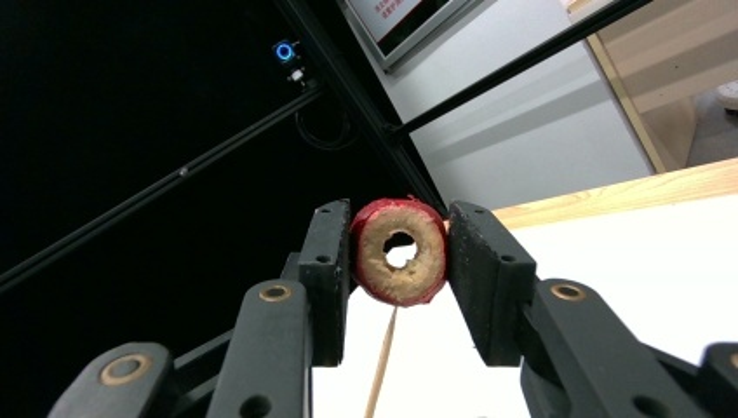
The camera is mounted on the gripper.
Which is nearest the camera out of point (493, 46) and point (93, 47)?
=> Point (93, 47).
I'd like to know how much farther point (350, 63) is than point (35, 371) from where the camera is. A rough figure will do.
=> 537 mm.
Looking at this photo, what's the depth of point (389, 164)? A rough figure will do.
=> 1503 mm.
Estimate the true distance between point (524, 67) and point (493, 46). A rough figure will do.
=> 376 mm.
Please tell me the depth of point (82, 222) as seen from the camera. A rough figure will do.
=> 1039 mm.
Range to point (524, 67)? A rough figure will do.
=> 1041 mm.
